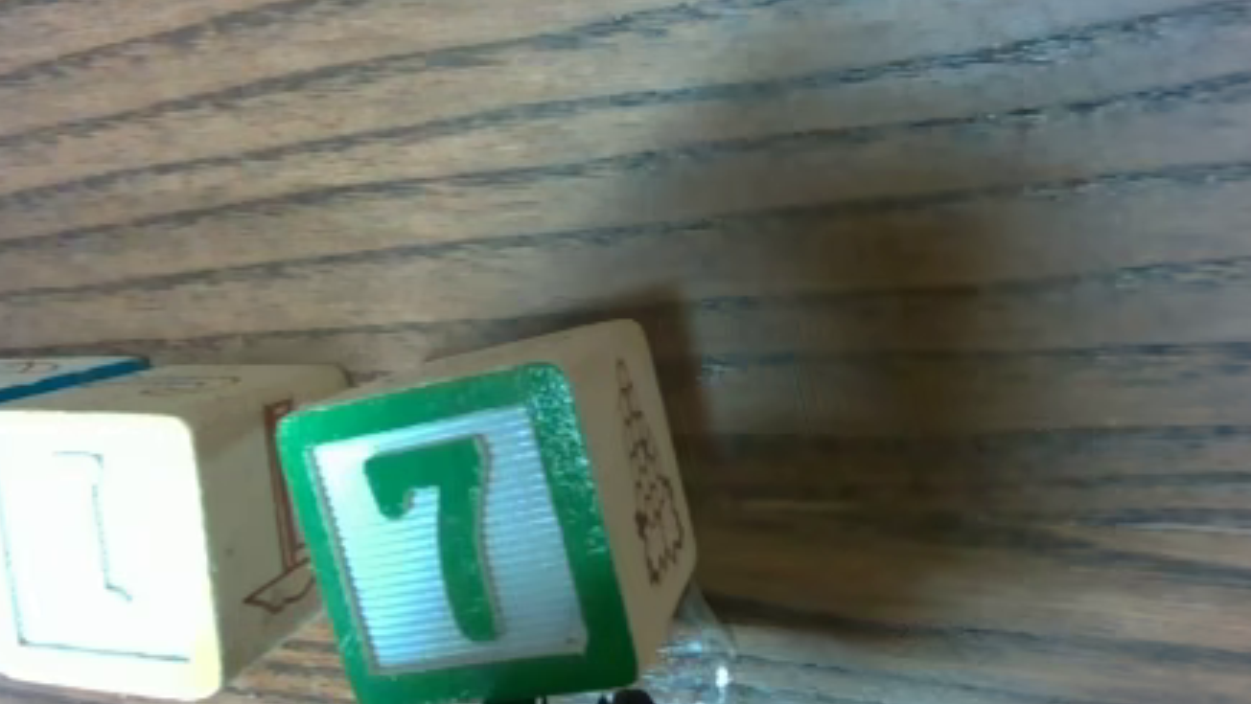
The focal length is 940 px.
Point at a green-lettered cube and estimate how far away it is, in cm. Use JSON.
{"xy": [484, 472], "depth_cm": 8.1}
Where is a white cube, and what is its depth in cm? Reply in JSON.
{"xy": [159, 576], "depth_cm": 9.3}
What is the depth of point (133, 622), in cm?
9.5
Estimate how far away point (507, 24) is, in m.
0.104
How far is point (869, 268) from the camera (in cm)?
9.9
